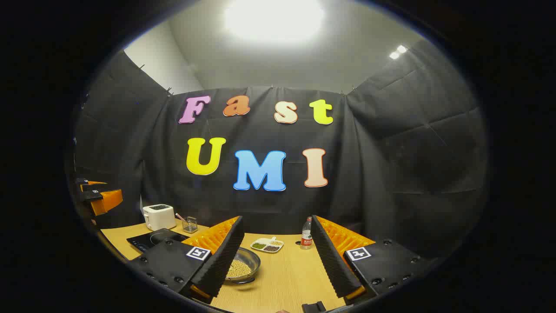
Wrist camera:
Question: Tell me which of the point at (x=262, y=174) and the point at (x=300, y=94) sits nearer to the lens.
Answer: point at (x=262, y=174)

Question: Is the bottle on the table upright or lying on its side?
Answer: Upright.

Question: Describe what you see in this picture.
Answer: Two black and orange gripper fingers reach over a wooden table holding a dark pan, a divided tray, a bottle and a white appliance, with colourful letters reading "Fast UMI" on a black curtain behind.

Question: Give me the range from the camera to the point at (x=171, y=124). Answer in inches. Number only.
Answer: 38.4

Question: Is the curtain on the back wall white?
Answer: No, it's black.

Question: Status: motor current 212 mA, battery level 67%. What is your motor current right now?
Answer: My motor current is 212 mA.

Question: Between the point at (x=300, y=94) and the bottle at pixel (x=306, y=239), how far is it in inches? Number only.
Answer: 50.2

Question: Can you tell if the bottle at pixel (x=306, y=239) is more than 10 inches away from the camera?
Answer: Yes.

